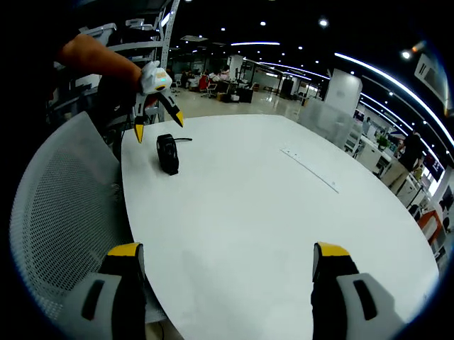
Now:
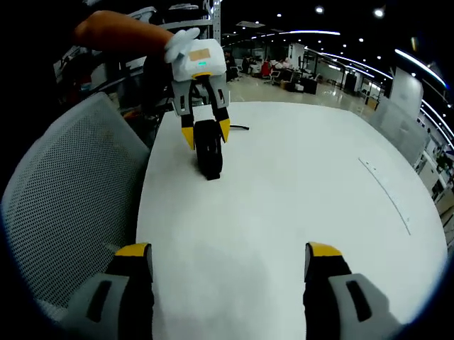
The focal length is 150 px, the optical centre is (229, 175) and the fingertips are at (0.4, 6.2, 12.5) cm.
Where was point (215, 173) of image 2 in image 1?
[175, 171]
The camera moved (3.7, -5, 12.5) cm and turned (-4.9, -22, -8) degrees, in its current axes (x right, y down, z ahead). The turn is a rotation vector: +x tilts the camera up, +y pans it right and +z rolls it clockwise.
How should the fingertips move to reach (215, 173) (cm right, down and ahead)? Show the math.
Same point in image 1: (175, 171)
Lens distortion: too large to triangulate
Depth ≈ 27.0 cm
Right of the camera = (x − centre x) × depth ÷ focal length = (215 − 229) × 27.0 ÷ 150 = -2.5 cm
Down from the camera = (y − centre y) × depth ÷ focal length = (173 − 175) × 27.0 ÷ 150 = -0.4 cm
From the fingertips = (right, down, depth) − fingertips = (-2.5, -0.4, 27.0) − (0.4, 6.2, 12.5) = (-2.9, -6.6, 14.5) cm
Between the fingers? no
